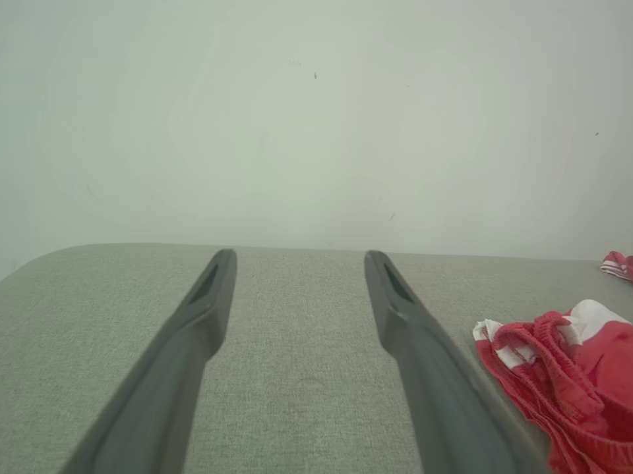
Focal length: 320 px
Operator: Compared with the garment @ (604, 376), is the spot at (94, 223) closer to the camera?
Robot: nope
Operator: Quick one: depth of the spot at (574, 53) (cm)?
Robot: 60.7 centimetres, roughly.
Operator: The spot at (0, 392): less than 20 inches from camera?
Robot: yep
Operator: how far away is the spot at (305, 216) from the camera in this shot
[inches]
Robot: That's 25.6 inches.
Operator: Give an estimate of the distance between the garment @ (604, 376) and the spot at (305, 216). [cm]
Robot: Approximately 49.4 centimetres.
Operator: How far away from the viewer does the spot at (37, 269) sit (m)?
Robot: Roughly 0.374 metres.
